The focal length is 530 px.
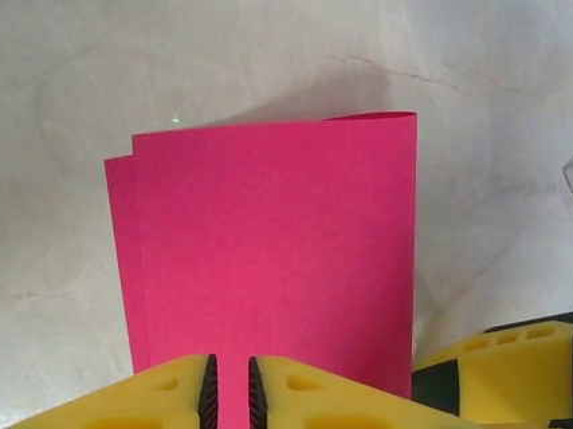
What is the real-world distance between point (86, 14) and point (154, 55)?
0.059 feet

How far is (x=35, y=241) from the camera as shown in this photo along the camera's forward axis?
110mm

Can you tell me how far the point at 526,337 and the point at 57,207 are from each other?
167 mm

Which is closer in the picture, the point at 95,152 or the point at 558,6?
the point at 95,152

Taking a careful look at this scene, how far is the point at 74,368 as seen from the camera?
0.399ft

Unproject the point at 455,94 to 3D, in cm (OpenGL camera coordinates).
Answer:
(6.1, 4.4, -19.5)

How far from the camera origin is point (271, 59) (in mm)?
140

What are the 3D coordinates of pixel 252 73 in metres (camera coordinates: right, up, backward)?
(-0.009, 0.037, -0.137)

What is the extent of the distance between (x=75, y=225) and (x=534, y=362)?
0.521 feet

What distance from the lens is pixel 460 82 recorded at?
0.196 m

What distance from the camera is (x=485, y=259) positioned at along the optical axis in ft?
0.756

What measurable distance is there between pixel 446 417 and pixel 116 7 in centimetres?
10.0

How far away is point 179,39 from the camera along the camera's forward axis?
0.399 ft

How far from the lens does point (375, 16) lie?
0.531 ft

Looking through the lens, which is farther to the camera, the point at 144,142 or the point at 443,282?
the point at 443,282

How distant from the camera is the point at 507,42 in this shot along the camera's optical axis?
21.1cm

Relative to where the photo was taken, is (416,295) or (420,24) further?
(416,295)

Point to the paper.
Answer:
(230,384)
